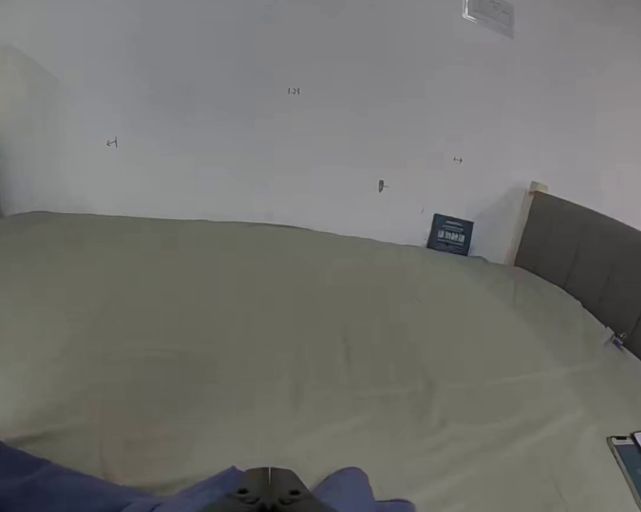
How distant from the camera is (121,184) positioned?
1.091 metres

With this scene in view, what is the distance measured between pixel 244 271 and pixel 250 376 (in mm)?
333

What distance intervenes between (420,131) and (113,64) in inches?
43.42

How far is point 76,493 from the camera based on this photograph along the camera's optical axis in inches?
6.13

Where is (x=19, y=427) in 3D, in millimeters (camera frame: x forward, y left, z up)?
(212, 302, -159)

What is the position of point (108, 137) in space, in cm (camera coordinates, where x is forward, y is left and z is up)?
(103.5, 74.4, 47.1)

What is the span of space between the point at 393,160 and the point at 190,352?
0.978 metres

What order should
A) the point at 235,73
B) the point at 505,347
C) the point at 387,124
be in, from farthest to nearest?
the point at 387,124 > the point at 235,73 > the point at 505,347

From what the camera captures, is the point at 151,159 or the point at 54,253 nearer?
the point at 54,253

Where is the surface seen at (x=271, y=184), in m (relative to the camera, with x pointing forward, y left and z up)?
(1.145, 0.162, 0.251)

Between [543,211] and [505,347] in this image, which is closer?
[505,347]

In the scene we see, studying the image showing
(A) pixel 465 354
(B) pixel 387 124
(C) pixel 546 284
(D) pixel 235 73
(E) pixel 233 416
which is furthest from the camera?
(B) pixel 387 124

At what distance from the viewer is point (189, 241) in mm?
833

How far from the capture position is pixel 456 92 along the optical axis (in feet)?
3.547

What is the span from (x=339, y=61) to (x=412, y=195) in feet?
1.730

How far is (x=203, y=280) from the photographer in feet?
1.992

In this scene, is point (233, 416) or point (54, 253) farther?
point (54, 253)

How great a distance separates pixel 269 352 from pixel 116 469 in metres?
0.247

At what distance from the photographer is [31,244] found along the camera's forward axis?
681 mm

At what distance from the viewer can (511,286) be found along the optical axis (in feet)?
2.913

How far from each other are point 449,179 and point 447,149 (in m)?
0.112

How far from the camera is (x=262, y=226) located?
3.584 feet

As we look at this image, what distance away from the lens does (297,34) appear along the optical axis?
0.995 meters
